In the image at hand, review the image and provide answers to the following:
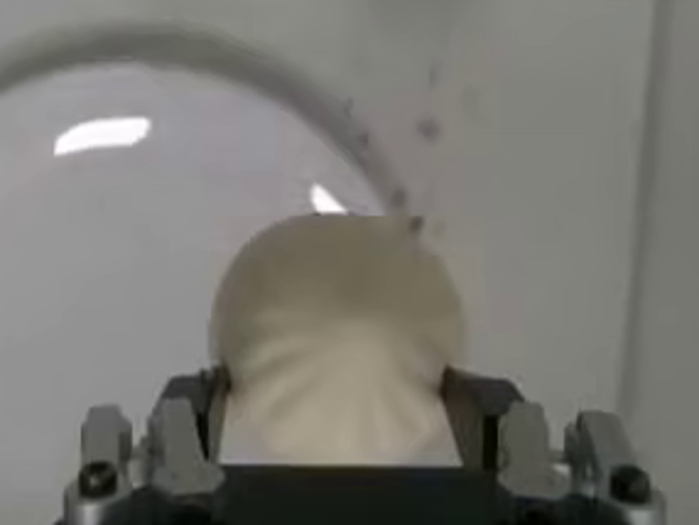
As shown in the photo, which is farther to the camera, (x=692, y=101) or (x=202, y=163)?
(x=692, y=101)

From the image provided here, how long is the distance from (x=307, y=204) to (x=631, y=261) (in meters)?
0.208

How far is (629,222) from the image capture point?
1.627 feet

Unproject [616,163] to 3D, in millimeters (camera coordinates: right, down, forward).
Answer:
(158, -60, 486)

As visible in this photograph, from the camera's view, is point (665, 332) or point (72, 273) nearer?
point (72, 273)

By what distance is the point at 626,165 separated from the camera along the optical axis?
48.8 cm

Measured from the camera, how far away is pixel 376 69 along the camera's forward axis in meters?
0.437

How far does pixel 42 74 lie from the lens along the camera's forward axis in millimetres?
372

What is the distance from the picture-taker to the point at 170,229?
417mm

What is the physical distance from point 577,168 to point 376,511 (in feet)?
1.200

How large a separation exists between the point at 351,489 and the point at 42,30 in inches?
12.37

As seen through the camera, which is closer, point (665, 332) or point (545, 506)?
point (545, 506)

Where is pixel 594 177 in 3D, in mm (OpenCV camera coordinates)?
(145, -51, 485)

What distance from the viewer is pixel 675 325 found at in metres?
0.503

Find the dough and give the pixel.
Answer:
[334, 334]

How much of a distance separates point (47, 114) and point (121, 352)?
130mm

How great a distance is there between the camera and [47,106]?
14.89 inches

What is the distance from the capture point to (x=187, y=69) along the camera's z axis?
1.298ft
